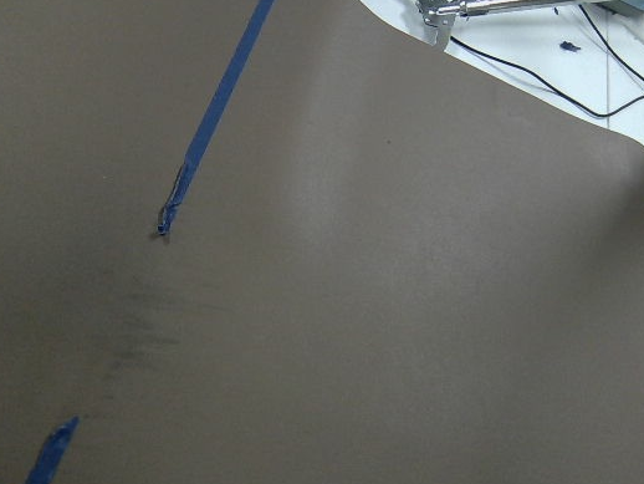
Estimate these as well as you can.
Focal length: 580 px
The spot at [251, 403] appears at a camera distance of 307 millimeters.
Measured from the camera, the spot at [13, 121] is 328 millimeters away.
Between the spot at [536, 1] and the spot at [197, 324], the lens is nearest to the spot at [197, 324].
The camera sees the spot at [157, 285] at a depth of 317 millimeters.
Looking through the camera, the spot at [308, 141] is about 394 millimeters away.
